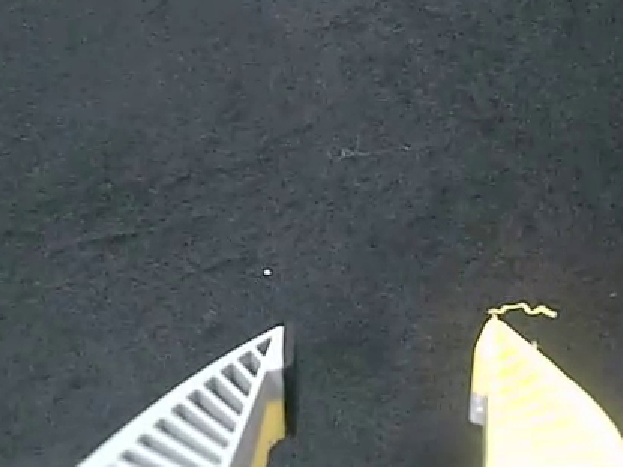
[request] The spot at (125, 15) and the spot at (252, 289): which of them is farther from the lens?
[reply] the spot at (125, 15)
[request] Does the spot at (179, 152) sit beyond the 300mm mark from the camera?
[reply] no
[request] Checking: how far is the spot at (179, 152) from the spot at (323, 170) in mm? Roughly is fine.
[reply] 48mm
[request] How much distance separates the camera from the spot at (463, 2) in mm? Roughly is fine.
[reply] 255mm
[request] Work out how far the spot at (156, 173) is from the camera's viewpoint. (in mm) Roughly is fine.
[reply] 221mm
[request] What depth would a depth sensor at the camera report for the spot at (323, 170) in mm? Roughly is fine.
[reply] 222mm
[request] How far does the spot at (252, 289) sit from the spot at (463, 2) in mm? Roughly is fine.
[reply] 137mm
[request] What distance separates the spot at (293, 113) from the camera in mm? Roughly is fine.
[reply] 232mm
